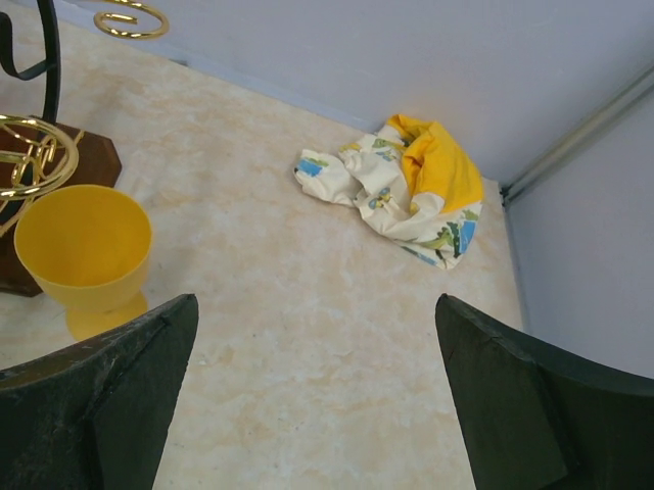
1. What's the camera's distance to point column 301, row 386, in cm? Digits only.
44.4
2. Depth check: is point column 295, row 455 in front of point column 250, row 164 from the camera's point of view? Reply YES or NO.
YES
3. From where the camera is, is point column 199, row 238 the more distant one compared to point column 578, row 96? Reply YES or NO.
NO
4. please estimate depth for point column 466, row 196
[cm] Digits only.
61.2
5. what is distance between point column 199, row 238 and point column 578, row 96
[cm] Digits only.
61.6
